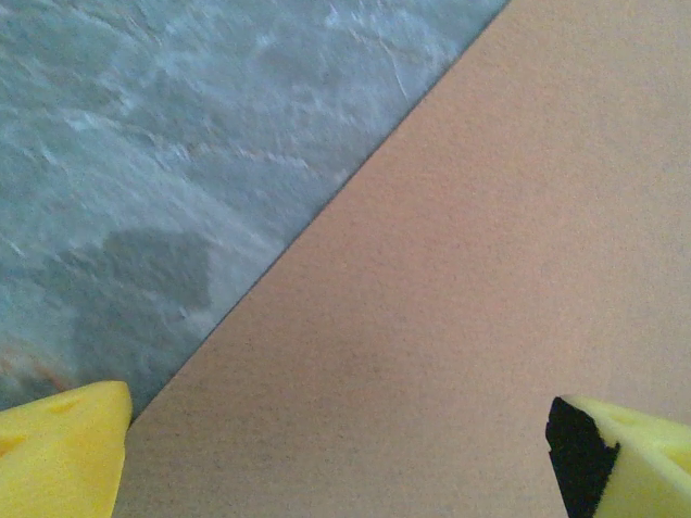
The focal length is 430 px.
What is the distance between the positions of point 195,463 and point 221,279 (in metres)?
0.044

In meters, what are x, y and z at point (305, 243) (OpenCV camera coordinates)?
(-0.011, -0.004, 0.113)

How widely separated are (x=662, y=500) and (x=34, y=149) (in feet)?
0.420

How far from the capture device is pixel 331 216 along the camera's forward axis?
0.117 metres

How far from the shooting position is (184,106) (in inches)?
4.02

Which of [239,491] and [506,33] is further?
[506,33]

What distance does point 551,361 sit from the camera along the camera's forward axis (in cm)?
15.0

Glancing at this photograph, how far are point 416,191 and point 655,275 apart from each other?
12.1 cm

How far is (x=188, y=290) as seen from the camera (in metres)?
0.101

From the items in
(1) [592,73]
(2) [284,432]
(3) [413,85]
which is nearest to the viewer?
(2) [284,432]

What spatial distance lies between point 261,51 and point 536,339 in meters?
0.125

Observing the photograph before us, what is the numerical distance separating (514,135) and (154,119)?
4.46 inches

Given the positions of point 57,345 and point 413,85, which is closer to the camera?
point 57,345

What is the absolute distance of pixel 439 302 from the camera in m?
0.131

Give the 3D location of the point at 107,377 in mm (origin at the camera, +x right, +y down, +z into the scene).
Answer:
(-53, 26, 93)

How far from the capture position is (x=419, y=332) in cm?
12.7

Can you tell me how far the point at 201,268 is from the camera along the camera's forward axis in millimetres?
102

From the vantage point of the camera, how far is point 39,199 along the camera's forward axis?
3.51 inches

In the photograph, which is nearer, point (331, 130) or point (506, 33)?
point (331, 130)

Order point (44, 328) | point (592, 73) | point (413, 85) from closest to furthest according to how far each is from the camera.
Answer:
point (44, 328)
point (413, 85)
point (592, 73)

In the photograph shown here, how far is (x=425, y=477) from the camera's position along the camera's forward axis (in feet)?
0.414

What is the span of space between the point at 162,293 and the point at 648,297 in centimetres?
18.3

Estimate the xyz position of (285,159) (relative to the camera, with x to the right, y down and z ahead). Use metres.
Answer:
(-0.016, -0.026, 0.112)
